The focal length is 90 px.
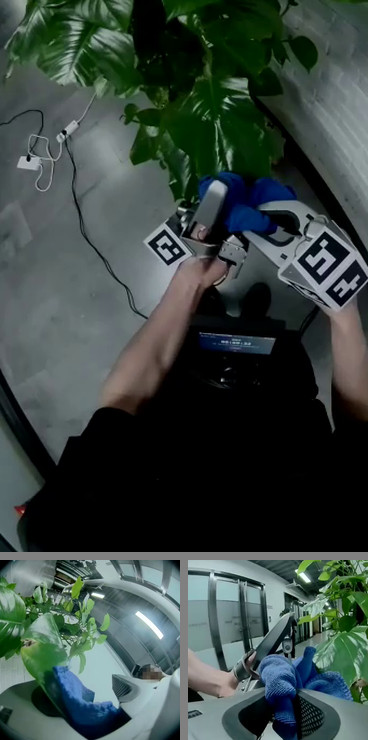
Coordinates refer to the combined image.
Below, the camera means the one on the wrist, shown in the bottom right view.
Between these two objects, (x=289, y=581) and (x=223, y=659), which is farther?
(x=289, y=581)

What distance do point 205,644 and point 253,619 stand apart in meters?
1.531

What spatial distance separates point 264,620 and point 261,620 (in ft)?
0.335

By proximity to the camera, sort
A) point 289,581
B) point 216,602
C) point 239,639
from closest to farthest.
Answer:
point 216,602, point 239,639, point 289,581

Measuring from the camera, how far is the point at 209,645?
70.34 inches

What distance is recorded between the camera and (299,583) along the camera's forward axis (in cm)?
338.7

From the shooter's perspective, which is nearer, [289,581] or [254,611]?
[254,611]

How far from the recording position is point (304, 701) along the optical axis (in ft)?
0.240

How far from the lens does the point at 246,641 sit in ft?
8.256

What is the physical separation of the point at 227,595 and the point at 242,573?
888 millimetres

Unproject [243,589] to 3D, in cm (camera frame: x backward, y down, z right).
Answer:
(-210.8, -178.6, -106.3)

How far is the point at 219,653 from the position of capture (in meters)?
1.978

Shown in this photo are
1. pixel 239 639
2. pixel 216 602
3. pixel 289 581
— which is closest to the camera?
pixel 216 602

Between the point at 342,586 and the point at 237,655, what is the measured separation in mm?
2596

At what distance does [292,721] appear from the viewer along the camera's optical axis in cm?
6.7

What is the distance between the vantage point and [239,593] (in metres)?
2.056

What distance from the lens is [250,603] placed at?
2.397 metres

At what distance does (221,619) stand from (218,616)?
81mm

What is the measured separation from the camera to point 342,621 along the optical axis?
1.263ft

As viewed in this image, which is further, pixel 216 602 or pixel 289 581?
pixel 289 581

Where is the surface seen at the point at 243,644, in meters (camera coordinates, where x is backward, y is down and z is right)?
(-2.446, -0.168, -1.031)

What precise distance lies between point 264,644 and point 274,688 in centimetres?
7.4

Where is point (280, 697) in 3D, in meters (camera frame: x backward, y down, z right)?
(-0.077, 0.045, 0.002)
